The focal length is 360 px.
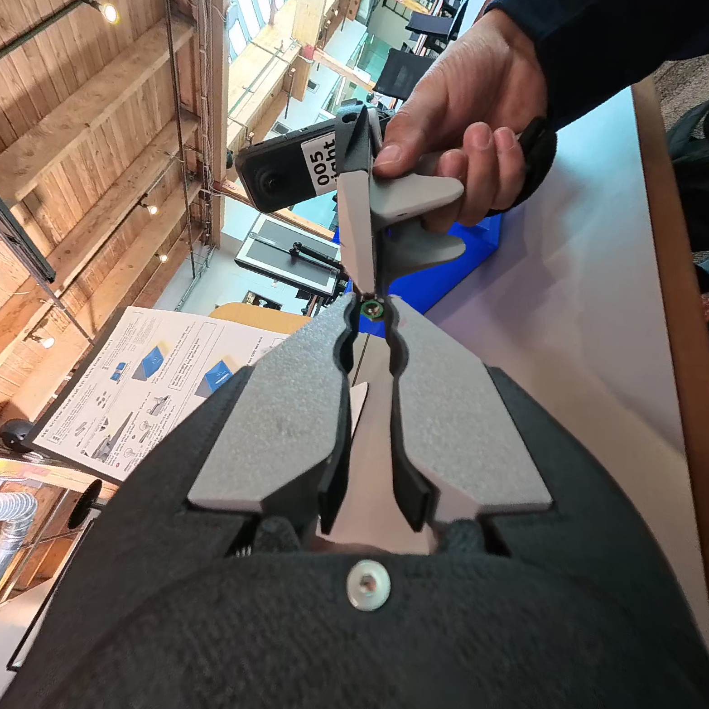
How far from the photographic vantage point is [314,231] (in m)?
4.751

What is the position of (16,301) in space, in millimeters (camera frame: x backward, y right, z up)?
(-3732, -3287, 534)

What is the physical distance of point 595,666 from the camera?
44 mm

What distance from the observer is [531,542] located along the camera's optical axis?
0.059 metres

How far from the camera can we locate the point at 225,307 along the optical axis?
671 millimetres

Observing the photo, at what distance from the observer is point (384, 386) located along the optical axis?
1.815 ft

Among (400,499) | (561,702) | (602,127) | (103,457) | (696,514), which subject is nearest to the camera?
(561,702)

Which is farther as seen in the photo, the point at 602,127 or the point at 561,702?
the point at 602,127

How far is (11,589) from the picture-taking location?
512.6 centimetres

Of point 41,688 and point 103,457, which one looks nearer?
point 41,688

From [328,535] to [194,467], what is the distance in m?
0.512

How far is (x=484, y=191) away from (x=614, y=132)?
0.158m

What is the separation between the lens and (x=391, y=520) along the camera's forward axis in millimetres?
368

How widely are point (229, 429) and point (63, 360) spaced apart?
5.867 metres

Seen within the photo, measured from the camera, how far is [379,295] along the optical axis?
0.178 metres

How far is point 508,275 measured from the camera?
0.329 meters

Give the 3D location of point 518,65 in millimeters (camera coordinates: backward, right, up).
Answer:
(-198, 97, 169)

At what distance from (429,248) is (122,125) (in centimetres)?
529.0

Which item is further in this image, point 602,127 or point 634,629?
point 602,127

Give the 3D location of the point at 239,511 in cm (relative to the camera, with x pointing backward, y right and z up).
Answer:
(-6.6, -1.9, -2.7)

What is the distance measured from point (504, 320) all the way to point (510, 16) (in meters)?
0.204

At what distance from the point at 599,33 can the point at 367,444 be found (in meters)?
0.470

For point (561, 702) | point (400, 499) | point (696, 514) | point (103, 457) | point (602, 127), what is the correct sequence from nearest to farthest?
1. point (561, 702)
2. point (400, 499)
3. point (696, 514)
4. point (602, 127)
5. point (103, 457)
